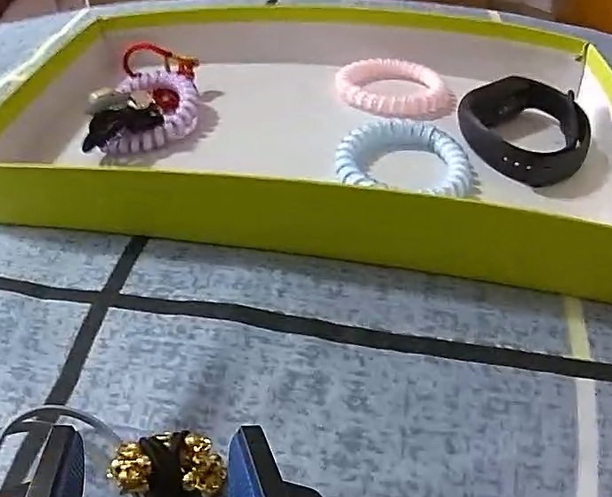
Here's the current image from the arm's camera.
- Does the camera see the spot at pixel (x=587, y=444) from a shorter distance than the spot at pixel (x=510, y=147)?
- yes
- Does the camera see the spot at pixel (x=431, y=310) from a shorter distance than the spot at pixel (x=142, y=449)?
- no
- Does the camera see the spot at pixel (x=359, y=147) from a shorter distance than the spot at pixel (x=588, y=455)?
- no
- Find the depth of the spot at pixel (x=589, y=426). Measure in centimeters. Tell me briefly.
- The spot at pixel (x=589, y=426) sits about 13.6 cm away.
- Please determine how far apart the spot at pixel (x=142, y=449) and the spot at pixel (x=587, y=444) are. Measure in centimeters. Tell me briefly.
- Best guess: 12.1 cm.
- distance the spot at pixel (x=359, y=147) and the spot at pixel (x=588, y=455)
Measure in centimeters. Tell me briefly.
- It's about 13.8 cm.
- I need the actual distance from the spot at pixel (x=589, y=426) to the spot at pixel (x=431, y=310), not the on-screen one. Measure in centimeters. Tell me briefly.
- About 6.1 cm apart.
